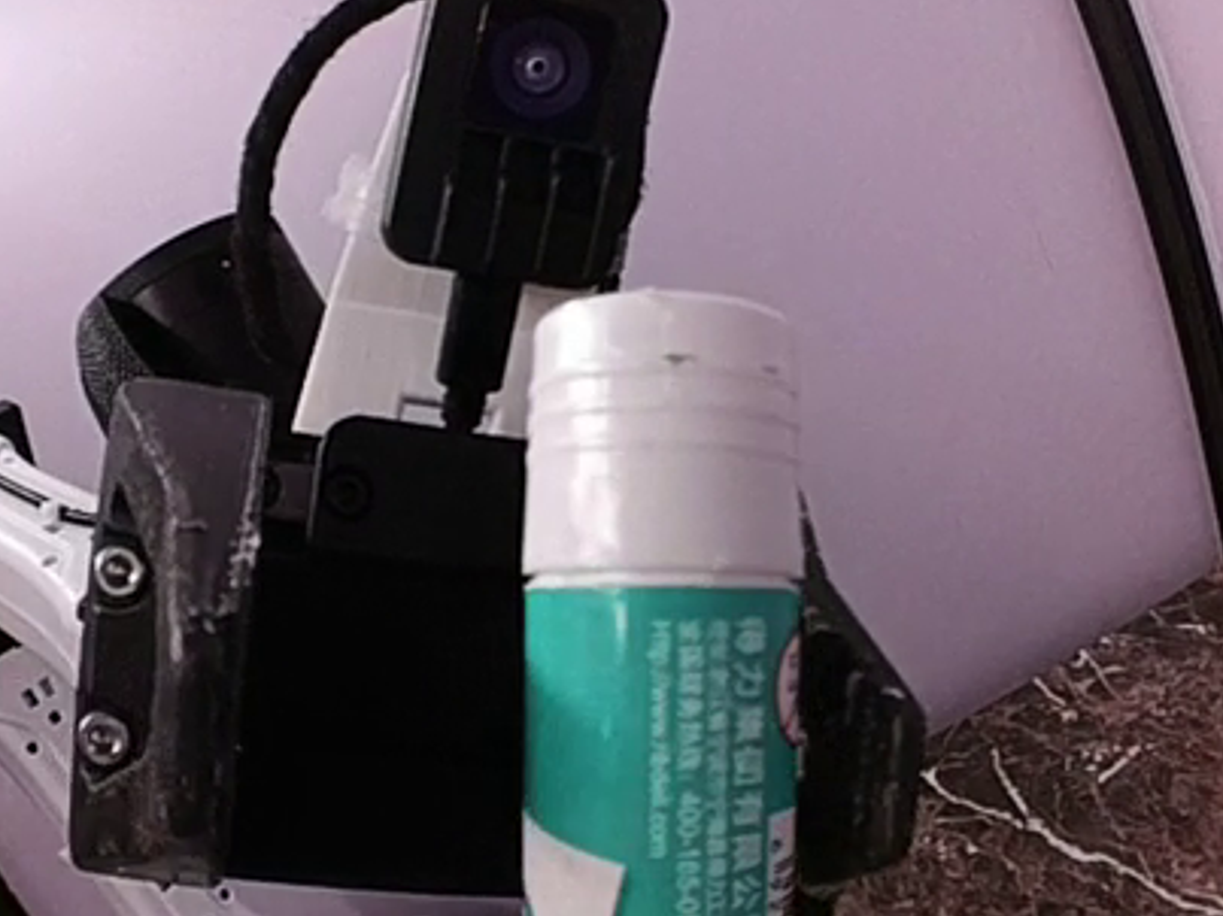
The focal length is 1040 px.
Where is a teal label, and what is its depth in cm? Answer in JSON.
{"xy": [660, 838], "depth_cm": 7.7}
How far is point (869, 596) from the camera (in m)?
0.704
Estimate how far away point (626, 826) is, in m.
0.078
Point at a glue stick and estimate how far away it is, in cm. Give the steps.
Pixel: (660, 529)
Endpoints: (527, 742), (797, 744)
Span in pixels = √((797 − 527)² + (744 − 742)²) = 270 px
True span ≈ 2.2 cm
Depth = focal length × true span / span in pixels = 1040 × 2.2 / 270 = 8.5 cm
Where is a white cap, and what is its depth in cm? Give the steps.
Pixel: (660, 389)
Endpoints: (663, 292), (663, 577)
Span in pixels = 577 − 292 = 285 px
True span ≈ 2.3 cm
Depth = focal length × true span / span in pixels = 1040 × 2.3 / 285 = 8.4 cm
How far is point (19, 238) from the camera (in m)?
0.556
